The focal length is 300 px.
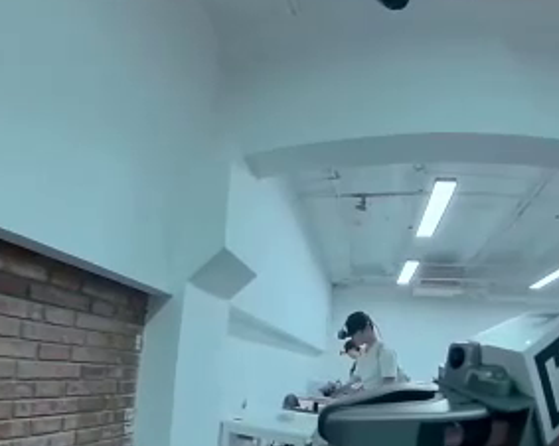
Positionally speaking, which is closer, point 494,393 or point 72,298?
point 494,393

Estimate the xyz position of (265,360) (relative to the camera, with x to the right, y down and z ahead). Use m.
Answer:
(-0.105, 1.285, 2.616)

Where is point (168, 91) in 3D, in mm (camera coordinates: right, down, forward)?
(-451, -590, 1263)

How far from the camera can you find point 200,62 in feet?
5.224

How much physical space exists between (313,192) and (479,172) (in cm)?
175.0

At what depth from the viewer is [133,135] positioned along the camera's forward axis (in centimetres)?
101.6

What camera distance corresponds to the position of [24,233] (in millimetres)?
571

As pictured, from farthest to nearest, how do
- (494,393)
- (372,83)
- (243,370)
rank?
(243,370) → (372,83) → (494,393)

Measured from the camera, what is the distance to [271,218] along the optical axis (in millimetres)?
2525

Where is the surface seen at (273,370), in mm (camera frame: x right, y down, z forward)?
(-27, 1510, 2843)

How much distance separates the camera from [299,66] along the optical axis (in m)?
1.640

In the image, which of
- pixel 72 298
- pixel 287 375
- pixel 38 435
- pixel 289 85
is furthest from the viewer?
pixel 287 375

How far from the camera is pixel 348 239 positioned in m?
4.454

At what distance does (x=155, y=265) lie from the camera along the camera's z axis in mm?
1040

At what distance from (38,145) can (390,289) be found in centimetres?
570.7

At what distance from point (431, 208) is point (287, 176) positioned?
4.921 ft

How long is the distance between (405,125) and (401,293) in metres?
4.744

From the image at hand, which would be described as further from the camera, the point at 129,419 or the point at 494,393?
the point at 129,419

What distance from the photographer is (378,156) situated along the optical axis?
1.453 m

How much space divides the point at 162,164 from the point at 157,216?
220mm

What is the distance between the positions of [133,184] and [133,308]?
0.484 m

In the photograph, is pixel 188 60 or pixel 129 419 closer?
pixel 129 419

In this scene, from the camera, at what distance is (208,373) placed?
118.5cm
